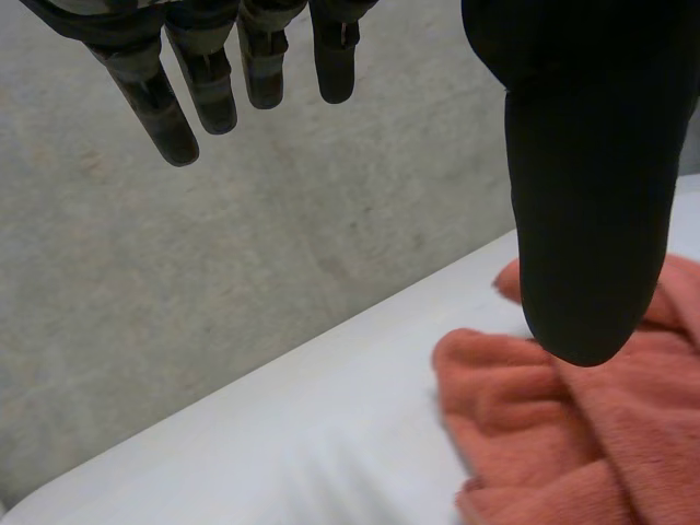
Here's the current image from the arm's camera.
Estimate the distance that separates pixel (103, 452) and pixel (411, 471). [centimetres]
56.0 centimeters
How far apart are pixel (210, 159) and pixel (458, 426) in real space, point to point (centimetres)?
56.5 centimeters
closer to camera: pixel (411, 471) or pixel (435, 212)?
pixel (411, 471)
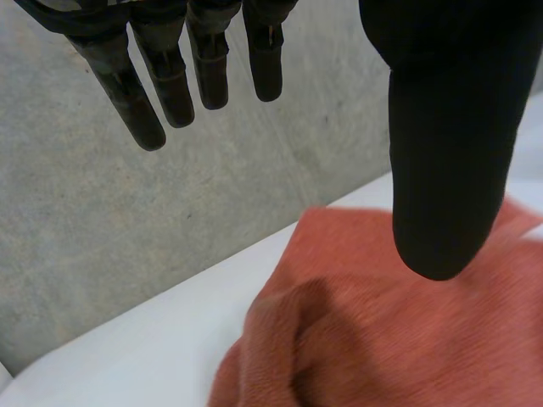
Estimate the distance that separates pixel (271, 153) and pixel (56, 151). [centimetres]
34.8 centimeters
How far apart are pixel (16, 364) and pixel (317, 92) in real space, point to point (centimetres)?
68.5 centimeters
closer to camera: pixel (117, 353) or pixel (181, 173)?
pixel (117, 353)
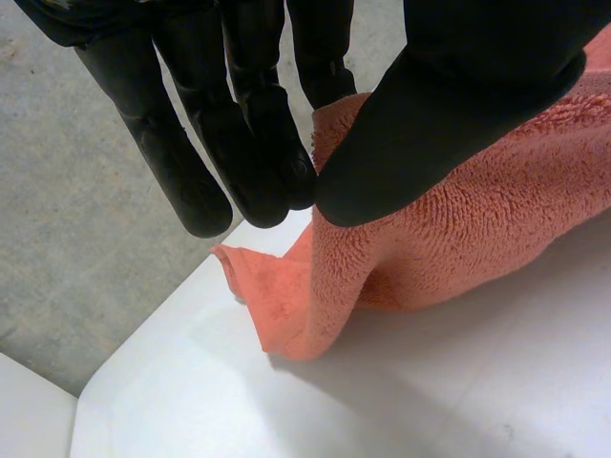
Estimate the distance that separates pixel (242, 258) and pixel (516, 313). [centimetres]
31.4 centimeters
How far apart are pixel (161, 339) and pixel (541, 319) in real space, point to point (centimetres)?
47.5 centimeters
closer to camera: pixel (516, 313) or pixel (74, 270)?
pixel (516, 313)
